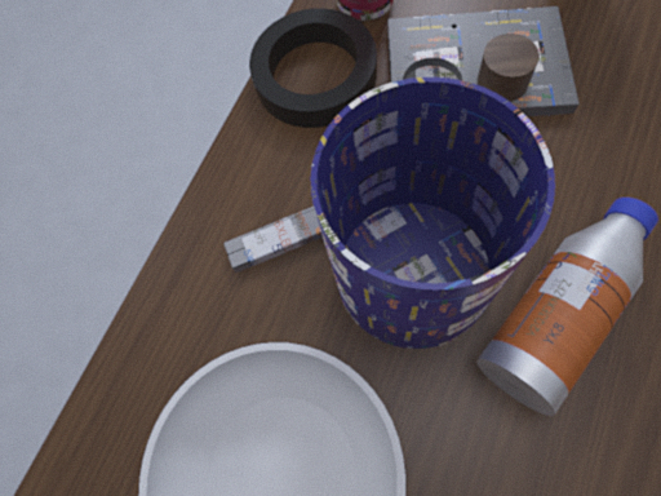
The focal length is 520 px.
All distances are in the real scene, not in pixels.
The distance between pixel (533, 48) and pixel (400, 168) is 15 cm.
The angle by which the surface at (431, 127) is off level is 90 deg.
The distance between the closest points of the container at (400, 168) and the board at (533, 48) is 8 cm.
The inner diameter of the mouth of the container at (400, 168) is 11 cm.
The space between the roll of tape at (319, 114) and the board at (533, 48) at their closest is 1 cm.
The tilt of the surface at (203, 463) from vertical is 57 deg.
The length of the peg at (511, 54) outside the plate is 3 cm.
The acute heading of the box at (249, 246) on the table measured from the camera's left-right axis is 22 deg.
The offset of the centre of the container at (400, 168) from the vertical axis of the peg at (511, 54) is 18 cm.
